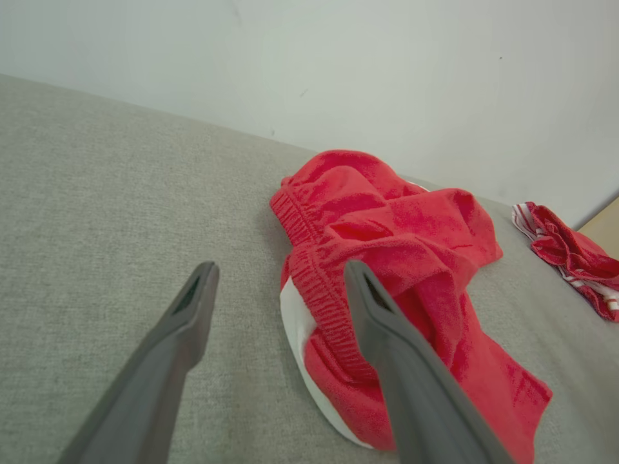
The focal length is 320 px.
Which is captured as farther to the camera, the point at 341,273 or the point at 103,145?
the point at 103,145

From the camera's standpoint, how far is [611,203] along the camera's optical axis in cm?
115.7

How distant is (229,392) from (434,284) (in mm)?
95

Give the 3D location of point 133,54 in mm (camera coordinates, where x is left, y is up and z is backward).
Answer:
(277, 281, -461)

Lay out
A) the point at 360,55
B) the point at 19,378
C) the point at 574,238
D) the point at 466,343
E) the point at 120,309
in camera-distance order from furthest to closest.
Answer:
the point at 360,55
the point at 574,238
the point at 466,343
the point at 120,309
the point at 19,378

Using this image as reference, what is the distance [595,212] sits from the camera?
3.936 feet

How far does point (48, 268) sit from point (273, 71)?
0.52m

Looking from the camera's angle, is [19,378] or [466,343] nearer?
[19,378]

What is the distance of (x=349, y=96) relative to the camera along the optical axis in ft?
2.08

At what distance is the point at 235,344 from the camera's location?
145 millimetres

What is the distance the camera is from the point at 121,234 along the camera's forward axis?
0.16 metres

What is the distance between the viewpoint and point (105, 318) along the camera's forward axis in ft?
0.41

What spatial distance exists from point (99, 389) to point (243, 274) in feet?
0.28

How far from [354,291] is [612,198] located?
1487mm

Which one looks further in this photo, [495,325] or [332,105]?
[332,105]

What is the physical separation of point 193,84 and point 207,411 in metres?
0.54

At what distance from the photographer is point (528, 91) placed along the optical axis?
753mm

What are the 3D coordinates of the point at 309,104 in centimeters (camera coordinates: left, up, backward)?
(0.1, 24.8, -61.9)

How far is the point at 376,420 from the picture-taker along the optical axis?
130mm

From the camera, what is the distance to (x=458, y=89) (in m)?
0.70

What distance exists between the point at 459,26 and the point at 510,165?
1.497 ft

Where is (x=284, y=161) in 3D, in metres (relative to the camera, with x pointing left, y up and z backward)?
(0.025, 0.070, -0.313)

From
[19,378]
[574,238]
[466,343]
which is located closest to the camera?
[19,378]
